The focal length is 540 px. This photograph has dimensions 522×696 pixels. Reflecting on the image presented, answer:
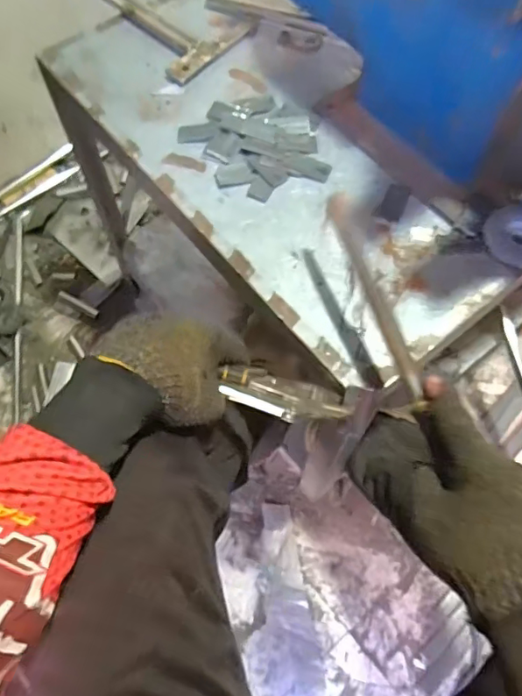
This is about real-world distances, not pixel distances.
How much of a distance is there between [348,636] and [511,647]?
604 millimetres

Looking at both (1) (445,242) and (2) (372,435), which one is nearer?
(1) (445,242)

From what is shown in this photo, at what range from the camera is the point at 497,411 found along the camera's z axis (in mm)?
1020

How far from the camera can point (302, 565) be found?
2.965ft

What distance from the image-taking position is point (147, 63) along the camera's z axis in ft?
2.162

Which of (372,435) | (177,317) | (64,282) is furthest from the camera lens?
(64,282)

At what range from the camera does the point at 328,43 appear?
68.4 cm

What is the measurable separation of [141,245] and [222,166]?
1.476 feet

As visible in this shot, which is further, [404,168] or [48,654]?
[404,168]

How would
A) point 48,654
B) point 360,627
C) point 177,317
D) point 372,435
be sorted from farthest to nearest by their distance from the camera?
1. point 360,627
2. point 372,435
3. point 177,317
4. point 48,654

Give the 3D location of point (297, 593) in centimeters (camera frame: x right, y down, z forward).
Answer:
(6.0, 40.2, 88.2)

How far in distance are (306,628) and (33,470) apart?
27.43 inches

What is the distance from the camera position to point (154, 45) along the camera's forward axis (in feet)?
2.204

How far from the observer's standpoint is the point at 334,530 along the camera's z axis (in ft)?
3.080

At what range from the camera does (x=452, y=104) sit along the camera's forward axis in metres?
0.515

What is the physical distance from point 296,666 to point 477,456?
638 millimetres

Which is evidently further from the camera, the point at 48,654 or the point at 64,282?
the point at 64,282

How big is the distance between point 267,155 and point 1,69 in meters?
0.748

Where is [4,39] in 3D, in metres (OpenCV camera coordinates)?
(-0.481, -0.578, 1.012)

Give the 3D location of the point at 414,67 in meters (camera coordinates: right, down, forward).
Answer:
(0.153, -0.279, 0.536)

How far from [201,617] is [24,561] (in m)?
0.150

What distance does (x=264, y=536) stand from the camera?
922mm

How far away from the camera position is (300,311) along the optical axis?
1.708ft
